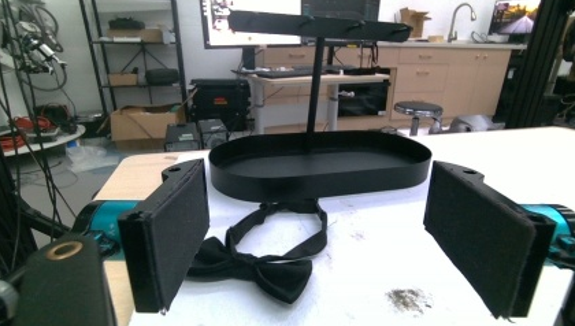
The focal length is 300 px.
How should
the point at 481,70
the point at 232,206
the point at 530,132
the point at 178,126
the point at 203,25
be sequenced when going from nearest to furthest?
1. the point at 232,206
2. the point at 530,132
3. the point at 203,25
4. the point at 178,126
5. the point at 481,70

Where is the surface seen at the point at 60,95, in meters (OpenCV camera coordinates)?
(-2.058, -0.616, 2.679)

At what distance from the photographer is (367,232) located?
274 millimetres

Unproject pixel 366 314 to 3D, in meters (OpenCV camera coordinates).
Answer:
(0.050, 0.097, 0.189)

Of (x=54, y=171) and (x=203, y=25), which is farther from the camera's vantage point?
(x=54, y=171)

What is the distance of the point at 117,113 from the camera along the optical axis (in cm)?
237.4

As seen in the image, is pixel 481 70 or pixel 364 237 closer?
pixel 364 237

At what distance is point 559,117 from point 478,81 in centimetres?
89.4

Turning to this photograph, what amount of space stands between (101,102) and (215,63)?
3.549 ft

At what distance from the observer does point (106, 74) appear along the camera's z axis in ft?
9.14

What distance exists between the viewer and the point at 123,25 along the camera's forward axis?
2599 millimetres

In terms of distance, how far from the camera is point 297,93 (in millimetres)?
2711

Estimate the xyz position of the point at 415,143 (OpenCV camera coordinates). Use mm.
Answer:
(189, -29, 437)

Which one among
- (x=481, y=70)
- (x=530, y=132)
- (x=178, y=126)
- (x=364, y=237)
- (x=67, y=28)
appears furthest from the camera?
(x=481, y=70)

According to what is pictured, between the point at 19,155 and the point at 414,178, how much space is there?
102.66 inches

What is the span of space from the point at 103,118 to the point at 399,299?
10.130 ft

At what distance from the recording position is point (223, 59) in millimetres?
2948

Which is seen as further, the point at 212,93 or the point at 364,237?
the point at 212,93

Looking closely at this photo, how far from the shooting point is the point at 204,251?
9.04 inches

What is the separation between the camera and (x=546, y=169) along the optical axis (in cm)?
42.3

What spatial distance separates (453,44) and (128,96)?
322.5 cm

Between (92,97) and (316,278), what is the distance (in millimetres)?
3233

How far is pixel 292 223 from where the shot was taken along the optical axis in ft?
0.94
